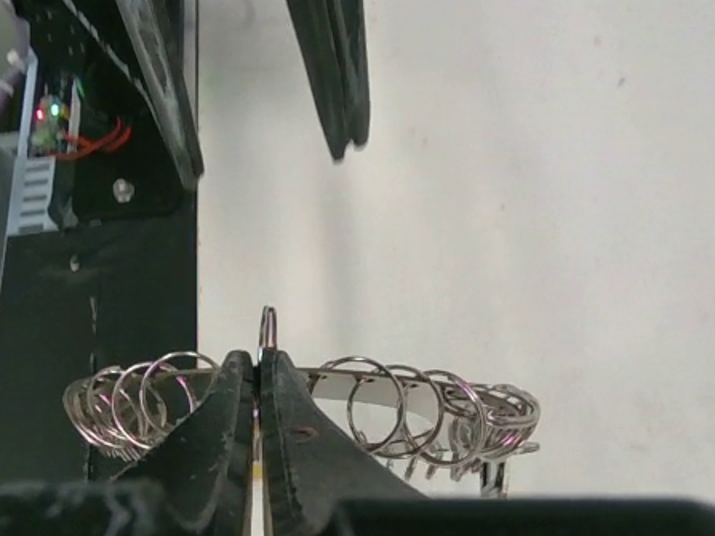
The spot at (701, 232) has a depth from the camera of forty-one centimetres.
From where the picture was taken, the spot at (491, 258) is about forty-one centimetres away.
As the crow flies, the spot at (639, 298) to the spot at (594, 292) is two centimetres.
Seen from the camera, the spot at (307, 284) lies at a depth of forty centimetres.
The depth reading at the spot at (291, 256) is forty-one centimetres.
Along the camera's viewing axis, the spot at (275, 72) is forty-six centimetres out.
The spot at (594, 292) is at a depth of forty centimetres.
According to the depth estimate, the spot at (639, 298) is forty centimetres from the camera.
